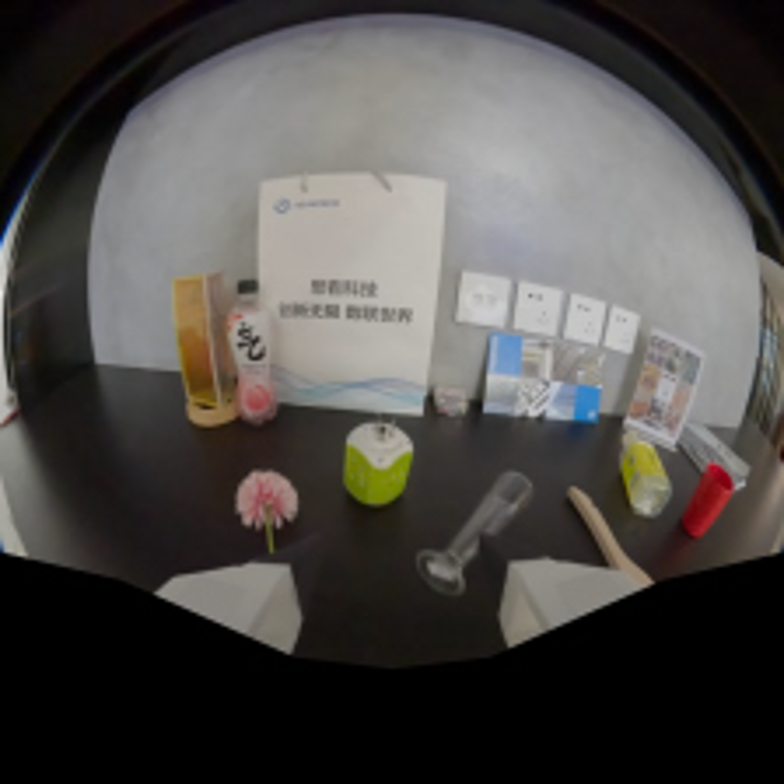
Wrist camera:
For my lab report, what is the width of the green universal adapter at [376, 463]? 6.4 centimeters.
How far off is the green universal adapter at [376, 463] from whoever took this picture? 26.6 centimeters.
